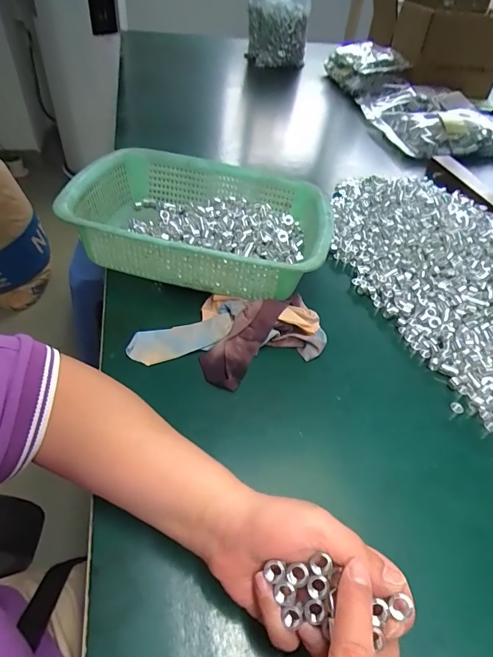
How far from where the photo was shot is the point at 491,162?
89.7 centimetres

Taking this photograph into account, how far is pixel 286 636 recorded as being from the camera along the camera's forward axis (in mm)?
219

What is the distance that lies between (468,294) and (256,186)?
306 millimetres

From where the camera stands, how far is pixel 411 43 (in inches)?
45.89

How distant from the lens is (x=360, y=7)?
4.113ft

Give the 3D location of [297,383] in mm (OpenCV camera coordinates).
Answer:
(52, 55, 402)

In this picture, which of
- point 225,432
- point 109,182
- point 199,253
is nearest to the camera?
point 225,432

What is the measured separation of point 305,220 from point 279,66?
3.030 ft

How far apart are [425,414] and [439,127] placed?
72.6cm

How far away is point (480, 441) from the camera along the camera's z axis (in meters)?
0.378

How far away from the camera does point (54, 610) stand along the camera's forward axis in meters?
0.399

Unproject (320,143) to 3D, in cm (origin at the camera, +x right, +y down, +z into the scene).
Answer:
(26.2, -65.5, 142.1)

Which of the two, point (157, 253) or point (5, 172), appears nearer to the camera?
point (157, 253)

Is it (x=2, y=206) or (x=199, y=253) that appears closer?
(x=199, y=253)

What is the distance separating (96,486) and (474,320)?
41.9cm

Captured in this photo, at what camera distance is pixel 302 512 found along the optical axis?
0.763 feet

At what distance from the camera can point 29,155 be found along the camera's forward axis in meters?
2.385

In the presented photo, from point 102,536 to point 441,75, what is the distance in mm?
1300

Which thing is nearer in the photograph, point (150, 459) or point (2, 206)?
point (150, 459)

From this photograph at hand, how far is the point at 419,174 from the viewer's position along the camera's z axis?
2.559 ft

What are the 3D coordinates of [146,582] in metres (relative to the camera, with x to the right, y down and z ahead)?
(-0.067, 0.172, 0.270)

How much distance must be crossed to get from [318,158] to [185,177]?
1064 mm

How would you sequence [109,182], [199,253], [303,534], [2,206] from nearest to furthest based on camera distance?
[303,534] < [199,253] < [109,182] < [2,206]
